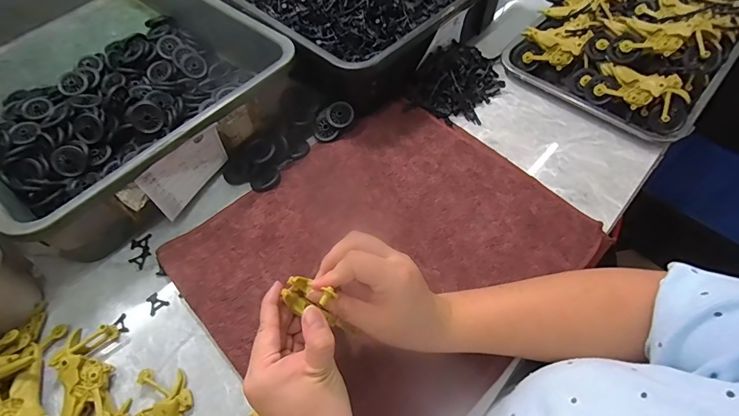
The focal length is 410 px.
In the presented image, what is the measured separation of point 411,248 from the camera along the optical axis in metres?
0.446

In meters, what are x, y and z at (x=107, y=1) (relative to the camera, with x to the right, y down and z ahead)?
(-0.475, -0.374, 0.741)

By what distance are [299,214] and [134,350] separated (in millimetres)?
217

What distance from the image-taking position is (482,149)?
0.532 metres

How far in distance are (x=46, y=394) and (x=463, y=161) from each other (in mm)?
505

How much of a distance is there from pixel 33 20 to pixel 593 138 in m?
0.904

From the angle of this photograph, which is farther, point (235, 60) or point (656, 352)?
point (235, 60)

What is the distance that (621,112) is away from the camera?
1.743ft

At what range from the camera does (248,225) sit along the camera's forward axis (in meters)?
0.474

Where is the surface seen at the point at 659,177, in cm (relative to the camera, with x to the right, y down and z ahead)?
(79.7, -8.3, 112.3)

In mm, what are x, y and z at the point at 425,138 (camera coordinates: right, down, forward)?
(74, -91, 541)

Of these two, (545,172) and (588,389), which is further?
(545,172)

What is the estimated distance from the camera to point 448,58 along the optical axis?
56.4cm

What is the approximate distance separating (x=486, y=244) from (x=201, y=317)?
313 mm

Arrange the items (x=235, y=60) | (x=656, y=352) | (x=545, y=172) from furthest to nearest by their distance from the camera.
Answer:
1. (x=235, y=60)
2. (x=545, y=172)
3. (x=656, y=352)

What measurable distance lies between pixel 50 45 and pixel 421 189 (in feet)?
2.157

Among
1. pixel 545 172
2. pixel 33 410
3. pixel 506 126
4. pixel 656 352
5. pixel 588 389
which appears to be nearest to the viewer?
pixel 588 389

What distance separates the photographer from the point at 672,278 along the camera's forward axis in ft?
1.081

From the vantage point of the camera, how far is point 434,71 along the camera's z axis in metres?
0.568

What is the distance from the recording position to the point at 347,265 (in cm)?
30.8

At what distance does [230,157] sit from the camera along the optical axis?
520mm

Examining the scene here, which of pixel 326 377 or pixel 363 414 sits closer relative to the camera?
pixel 326 377

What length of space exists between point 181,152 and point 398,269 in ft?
0.969
